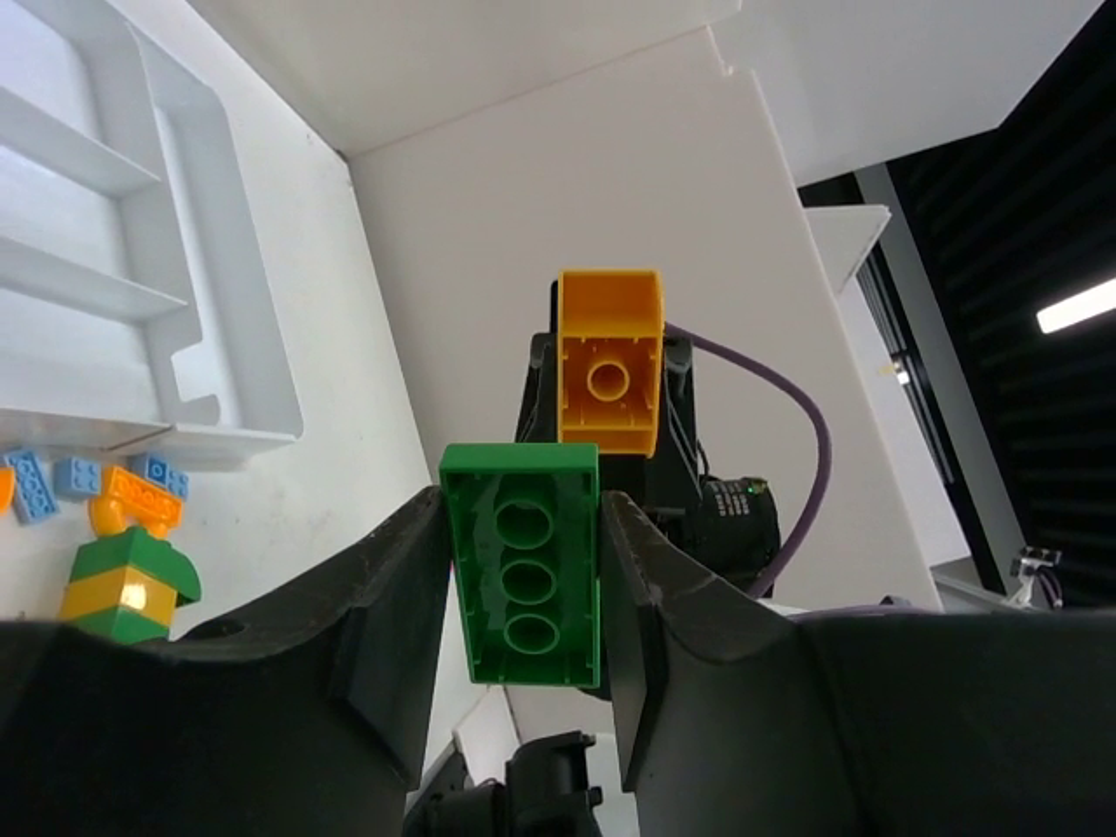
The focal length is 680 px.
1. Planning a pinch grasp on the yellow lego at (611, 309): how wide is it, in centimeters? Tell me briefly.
For the yellow lego at (611, 309), the width is 3.2 centimeters.
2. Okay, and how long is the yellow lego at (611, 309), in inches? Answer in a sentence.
Based on the photo, the length of the yellow lego at (611, 309) is estimated at 2.3 inches.
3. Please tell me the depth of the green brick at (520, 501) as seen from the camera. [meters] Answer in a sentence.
The distance between the lens and the green brick at (520, 501) is 0.140 meters.
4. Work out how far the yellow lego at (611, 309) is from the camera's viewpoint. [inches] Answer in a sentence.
The range from the camera to the yellow lego at (611, 309) is 8.4 inches.
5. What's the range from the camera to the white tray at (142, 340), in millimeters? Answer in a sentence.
The range from the camera to the white tray at (142, 340) is 390 millimeters.
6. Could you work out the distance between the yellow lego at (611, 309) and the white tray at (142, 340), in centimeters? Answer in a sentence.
In the real scene, the yellow lego at (611, 309) and the white tray at (142, 340) are separated by 31.3 centimeters, point to point.
